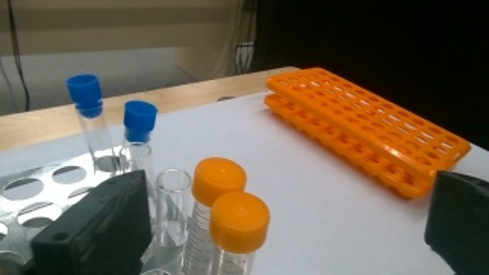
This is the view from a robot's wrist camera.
Would a left-to-right scan of this photo reach the wide orange screw cap at 239,219 before the blue cap at 141,111? -> no
If the blue cap at 141,111 and the wide orange screw cap at 239,219 swapped places, would the blue cap at 141,111 end up farther right in the picture? -> yes
If an ultrasonic sensor beside the lens pinged both, which echo would return last: the wide orange screw cap at 239,219 or the blue cap at 141,111? -> the blue cap
